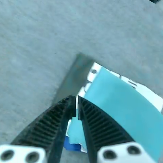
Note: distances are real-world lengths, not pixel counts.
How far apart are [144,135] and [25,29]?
0.926ft

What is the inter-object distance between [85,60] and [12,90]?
0.144m

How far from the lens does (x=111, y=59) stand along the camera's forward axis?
0.332 metres

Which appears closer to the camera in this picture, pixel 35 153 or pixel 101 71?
pixel 35 153

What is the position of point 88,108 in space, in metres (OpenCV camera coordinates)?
(0.005, 0.021, 0.117)

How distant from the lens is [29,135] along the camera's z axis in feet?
0.291

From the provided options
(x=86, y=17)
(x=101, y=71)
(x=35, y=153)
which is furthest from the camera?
(x=86, y=17)

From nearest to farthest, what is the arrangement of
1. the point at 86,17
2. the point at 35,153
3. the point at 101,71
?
the point at 35,153, the point at 101,71, the point at 86,17

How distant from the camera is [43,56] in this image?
0.293 metres

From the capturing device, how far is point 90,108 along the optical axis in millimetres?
117

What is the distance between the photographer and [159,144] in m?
0.272

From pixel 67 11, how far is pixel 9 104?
0.680ft

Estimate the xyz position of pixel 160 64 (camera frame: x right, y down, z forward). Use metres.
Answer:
(0.190, -0.041, 0.368)

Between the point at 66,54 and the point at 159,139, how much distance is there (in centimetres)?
23.3

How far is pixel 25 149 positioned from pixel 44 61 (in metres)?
0.232

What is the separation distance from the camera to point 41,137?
0.087 metres

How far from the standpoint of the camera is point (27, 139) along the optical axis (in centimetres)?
8.6

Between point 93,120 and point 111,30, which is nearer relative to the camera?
point 93,120

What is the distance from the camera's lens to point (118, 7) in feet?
1.119

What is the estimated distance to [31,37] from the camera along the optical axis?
0.945ft

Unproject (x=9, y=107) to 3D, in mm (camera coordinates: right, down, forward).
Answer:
(-126, 45, 274)

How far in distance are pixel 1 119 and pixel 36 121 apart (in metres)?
0.207

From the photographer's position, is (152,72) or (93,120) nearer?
(93,120)
